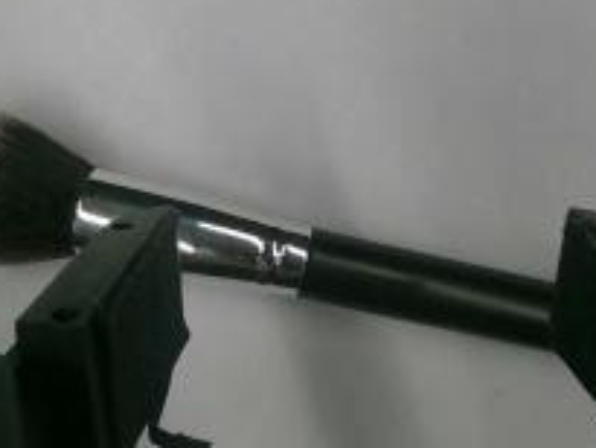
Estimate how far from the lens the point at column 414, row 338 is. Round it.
It's about 16 cm away.
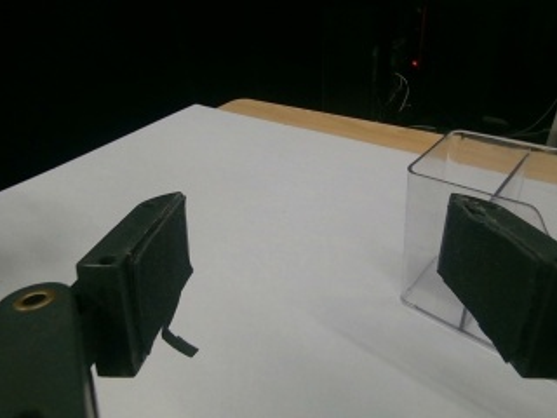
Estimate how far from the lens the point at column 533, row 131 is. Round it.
It's about 165 cm away.
